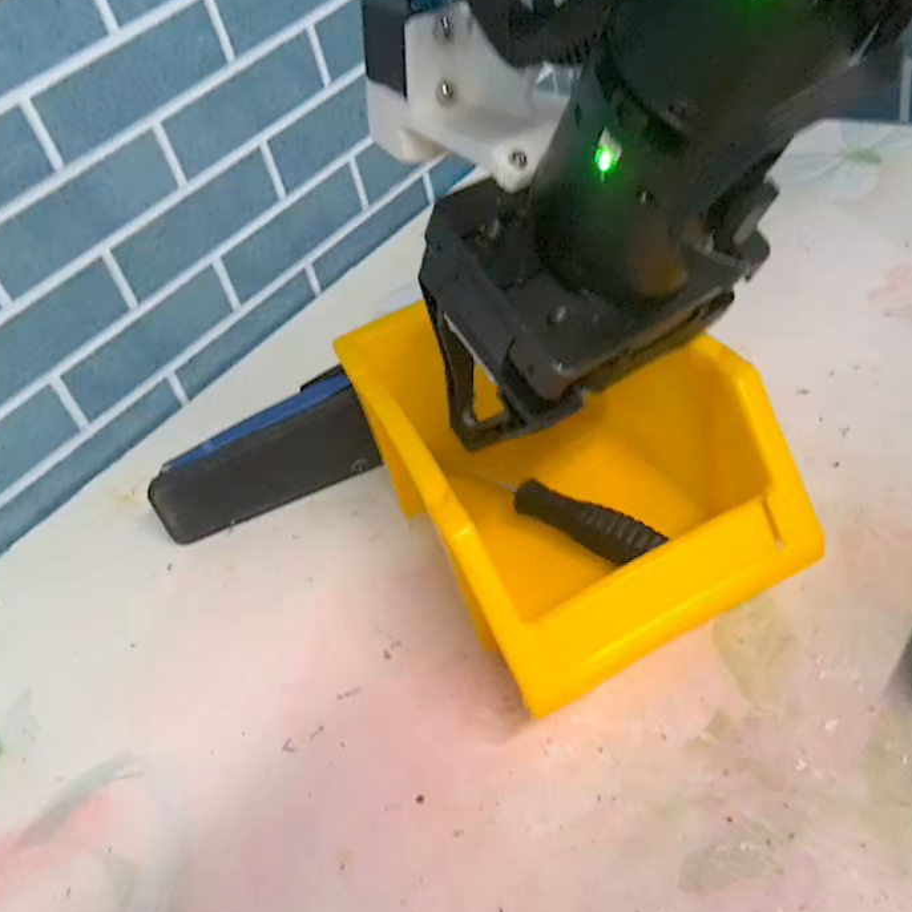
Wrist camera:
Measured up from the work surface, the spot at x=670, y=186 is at 172 millimeters.
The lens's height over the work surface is 281 millimeters.
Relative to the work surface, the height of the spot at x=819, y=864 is 0 millimeters.
